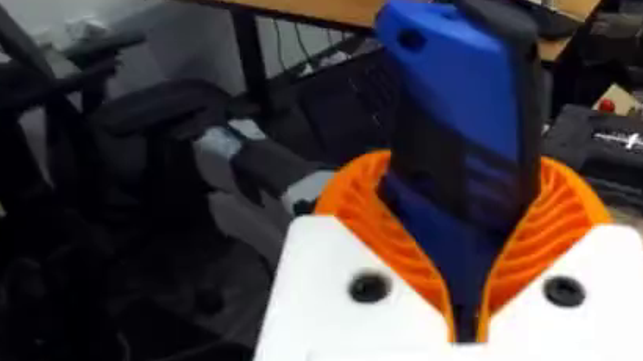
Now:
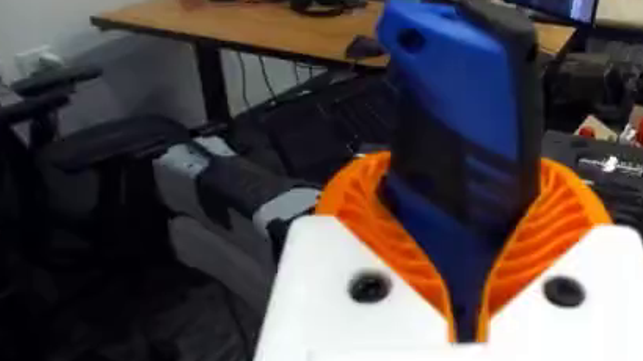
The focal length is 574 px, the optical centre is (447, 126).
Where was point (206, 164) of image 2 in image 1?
[239, 146]
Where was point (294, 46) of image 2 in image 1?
[325, 12]
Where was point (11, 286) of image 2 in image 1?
[72, 241]
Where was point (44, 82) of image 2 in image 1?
[92, 49]
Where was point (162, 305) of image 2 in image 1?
[207, 258]
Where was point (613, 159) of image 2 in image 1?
[629, 134]
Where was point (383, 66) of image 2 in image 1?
hidden
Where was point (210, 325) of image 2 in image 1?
[252, 278]
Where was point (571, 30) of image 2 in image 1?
out of view
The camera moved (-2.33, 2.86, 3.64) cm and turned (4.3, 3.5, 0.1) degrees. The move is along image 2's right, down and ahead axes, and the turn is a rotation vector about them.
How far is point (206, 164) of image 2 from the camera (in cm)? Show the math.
In image 1: (239, 146)
Lens distortion: small
With the camera's turn undone = (239, 146) rotated by (-4.3, -3.5, -0.1) degrees = (197, 191)
Parallax in y = 191 − 164 = 27 px
Pixels from centre = 191 − 126 = 65 px
Depth = (focal length × move down − pixels from centre × move ahead) / parallax = (574 × 2.86 − 65 × 3.64) / 27 = (1641.64 − 236.6) / 27 = 1405.04 / 27 = 52.0 cm
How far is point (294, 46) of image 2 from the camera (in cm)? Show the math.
In image 1: (325, 12)
Lens distortion: small
With the camera's turn undone = (325, 12) rotated by (-4.3, -3.5, -0.1) degrees = (289, 55)
Parallax in y = 55 − 46 = 9 px, too small to triangulate
Estimated depth ≈ 186.7 cm
